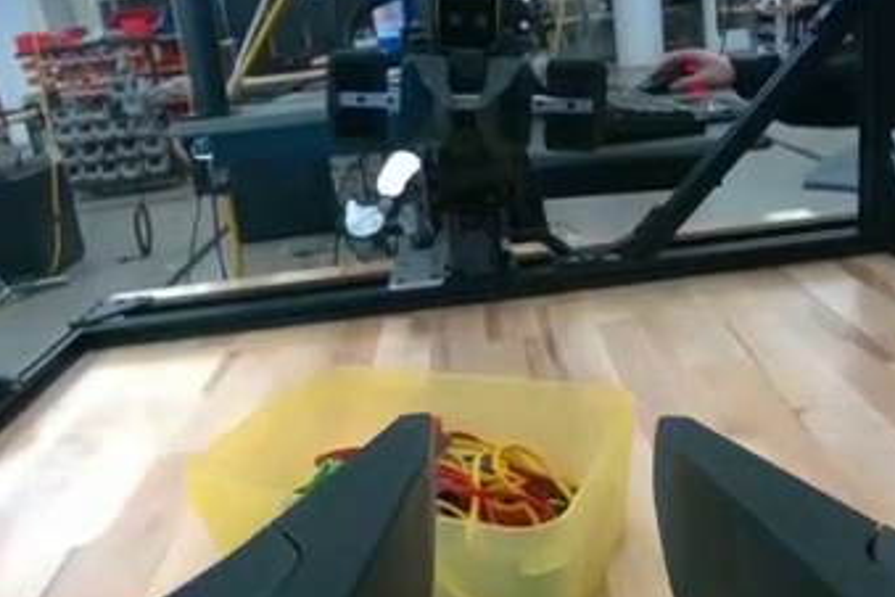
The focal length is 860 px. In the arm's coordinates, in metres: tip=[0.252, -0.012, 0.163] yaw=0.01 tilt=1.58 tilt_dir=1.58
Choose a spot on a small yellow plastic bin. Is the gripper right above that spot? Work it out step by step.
Small yellow plastic bin: pixel (518, 585)
Spot straight below the gripper: below the image
Gap right in the image ≈ -0.009 m
Gap up in the image ≈ 0.133 m
Image right, in the arm's axes = (cos(yaw), sin(yaw)) = (cos(0.01), sin(0.01)) = (1.000, 0.010)
Image up, in the arm's axes = (-sin(yaw), cos(yaw)) = (-0.010, 1.000)
Move = gap right × image right + gap up × image up = -0.009 × (1.000, 0.010) + 0.133 × (-0.010, 1.000) = (-0.010, 0.133) m
Target = tip + move = (0.252, -0.012) + (-0.010, 0.133) = (0.242, 0.121) m
Distance to move = √((-0.010)² + 0.133²) = 0.133 m
Lined up (within 0.02 m)? 0.133 ≥ 0.02, so no
